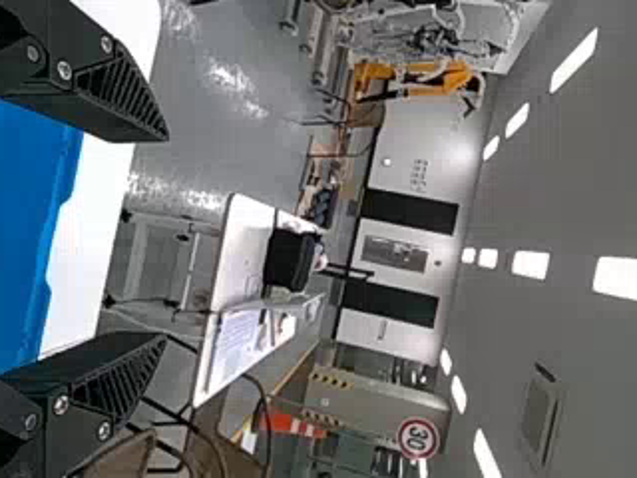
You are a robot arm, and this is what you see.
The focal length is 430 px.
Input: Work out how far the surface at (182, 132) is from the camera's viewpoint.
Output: 2.28 m
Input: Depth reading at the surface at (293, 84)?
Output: 3.86 m
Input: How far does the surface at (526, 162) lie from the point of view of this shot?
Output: 5.95 m
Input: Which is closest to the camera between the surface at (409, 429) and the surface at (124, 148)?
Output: the surface at (124, 148)
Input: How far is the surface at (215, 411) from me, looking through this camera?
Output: 2.20 m
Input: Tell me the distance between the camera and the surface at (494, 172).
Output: 7.80 m
